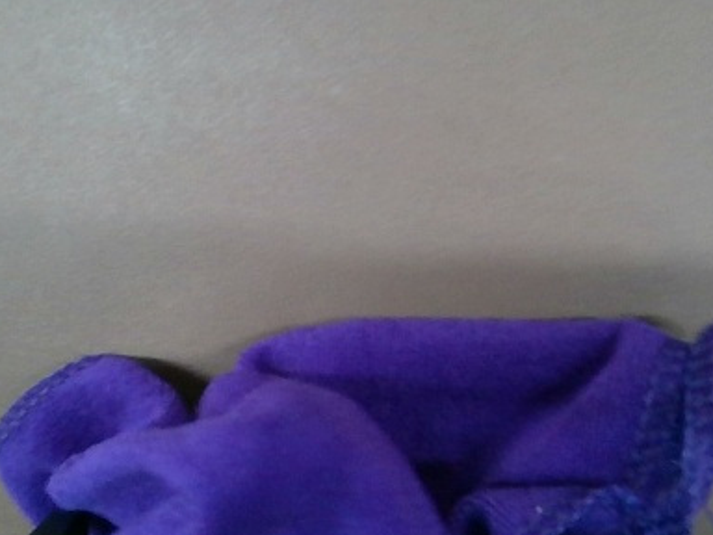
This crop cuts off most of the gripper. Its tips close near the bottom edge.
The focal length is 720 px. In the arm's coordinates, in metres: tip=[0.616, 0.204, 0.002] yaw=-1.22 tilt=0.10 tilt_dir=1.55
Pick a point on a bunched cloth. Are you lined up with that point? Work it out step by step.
Bunched cloth: pixel (368, 433)
Spot straight below the gripper: (306, 530)
Offset right in the image ≈ 0.015 m
Offset up in the image ≈ 0.031 m
Image right, in the arm's axes = (cos(yaw), sin(yaw)) = (cos(-1.22), sin(-1.22)) = (0.344, -0.939)
Image up, in the arm's axes = (-sin(yaw), cos(yaw)) = (0.939, 0.344)
Move = offset right * image right + offset up * image up = 0.015 * (0.344, -0.939) + 0.031 * (0.939, 0.344) = (0.034, -0.003) m
Target = tip + move = (0.616, 0.204) + (0.034, -0.003) = (0.650, 0.201) m
Length of the move = sqrt(0.034^2 + (-0.003)^2) = 0.034 m
Lined up (within 0.02 m)? 0.034 >= 0.02, so no
